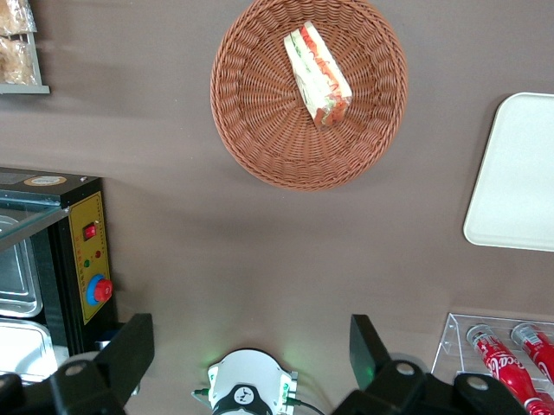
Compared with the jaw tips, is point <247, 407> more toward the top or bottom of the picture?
bottom
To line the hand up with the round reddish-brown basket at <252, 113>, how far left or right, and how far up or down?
3.0 cm to the left, 14.8 cm up
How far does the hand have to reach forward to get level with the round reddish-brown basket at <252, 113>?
42.2 cm
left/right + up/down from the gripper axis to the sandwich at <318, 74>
6.5 cm to the right, 18.5 cm up
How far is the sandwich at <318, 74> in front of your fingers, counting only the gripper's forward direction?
31.6 cm
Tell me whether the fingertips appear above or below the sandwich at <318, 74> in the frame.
below
